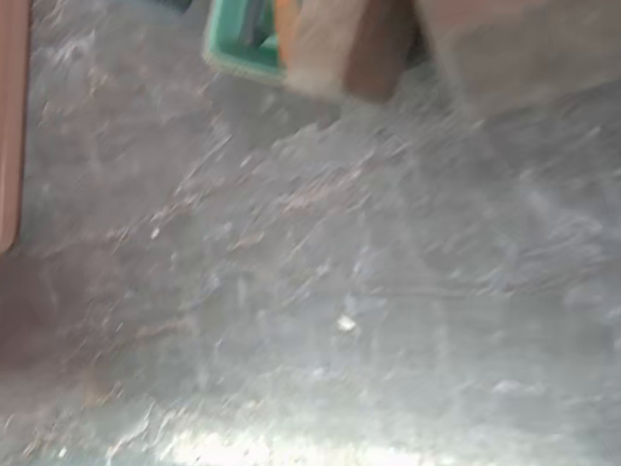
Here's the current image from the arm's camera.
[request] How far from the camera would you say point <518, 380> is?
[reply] 22.5 centimeters
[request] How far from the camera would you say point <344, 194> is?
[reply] 23.7 centimeters
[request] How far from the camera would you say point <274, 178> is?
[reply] 24.5 centimeters
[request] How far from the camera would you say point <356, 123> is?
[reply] 23.3 centimeters
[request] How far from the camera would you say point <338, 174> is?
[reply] 23.7 centimeters
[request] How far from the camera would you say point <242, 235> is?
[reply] 25.2 centimeters
